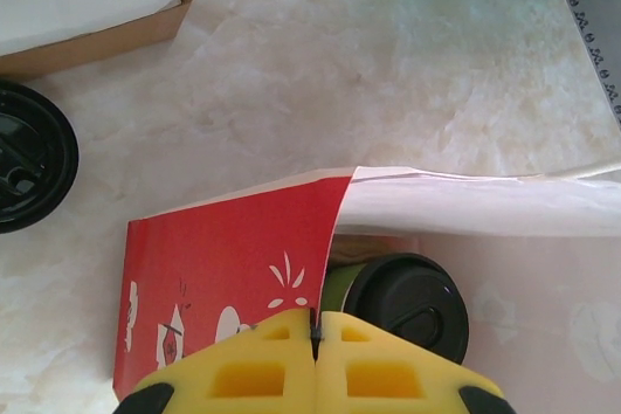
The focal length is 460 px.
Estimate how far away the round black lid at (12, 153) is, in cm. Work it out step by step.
Physical size ~ 8.8 cm
Edges: (12, 83), (12, 230)
Size in the image = 230 - 83 = 147 px
Distance from the camera = focal length * physical size / size in the image = 460 * 8.8 / 147 = 27.5 cm
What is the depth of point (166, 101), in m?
0.35
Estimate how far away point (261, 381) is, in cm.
7.3
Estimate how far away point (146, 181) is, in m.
0.33
